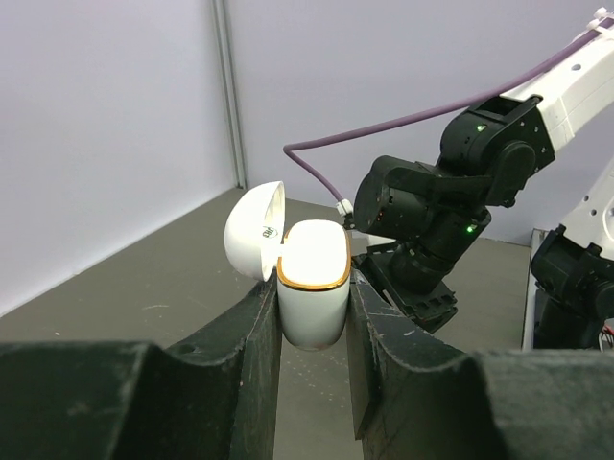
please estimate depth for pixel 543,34 0.599 meters
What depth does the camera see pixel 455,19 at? 0.650 meters
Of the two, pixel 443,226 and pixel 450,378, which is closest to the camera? Pixel 450,378
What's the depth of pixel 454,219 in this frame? 0.336 meters
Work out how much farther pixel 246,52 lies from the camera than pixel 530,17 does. 0.287 meters
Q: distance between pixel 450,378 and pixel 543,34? 0.745 meters
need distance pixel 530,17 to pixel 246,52 0.590 meters
